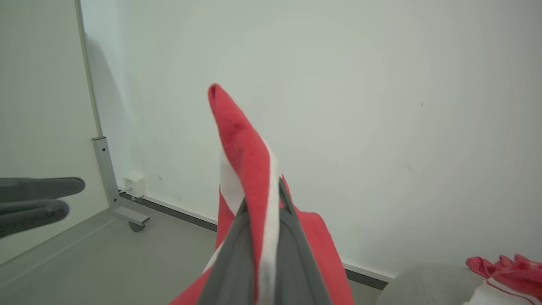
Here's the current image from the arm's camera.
The depth of pixel (456, 199) is 20 inches.
The z-distance from the camera to pixel (239, 88) is 25 inches.
Along the camera's viewing axis, pixel (474, 250) is 21 inches out.
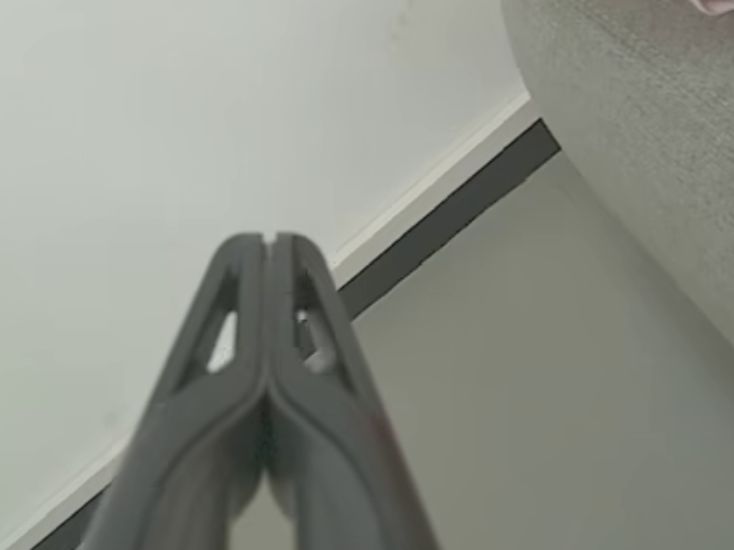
The depth of pixel (39, 360) is 32 inches.
The z-distance from the camera to pixel (504, 428) is 27 inches.
Along the camera's viewing axis, pixel (27, 329) is 31 inches out.
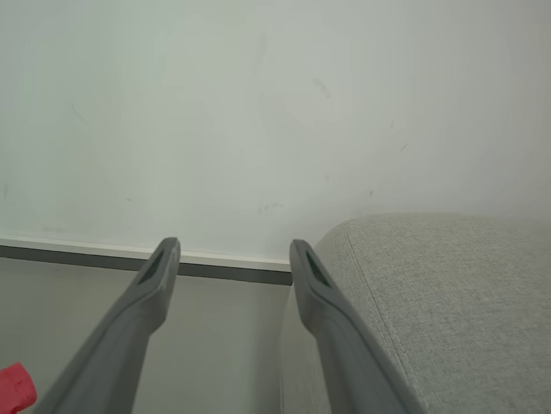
The depth of pixel (207, 71) is 18 inches.
The z-distance from the camera to pixel (213, 365) is 19 inches.
Along the camera's viewing axis, pixel (403, 220) is 12 inches out.
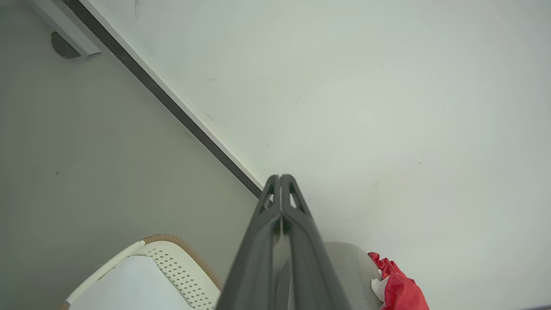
The depth of pixel (86, 208) is 16 inches.
The z-distance from the camera to pixel (72, 230) is 15 inches.
Along the camera's viewing axis, pixel (149, 79) is 26 inches out.
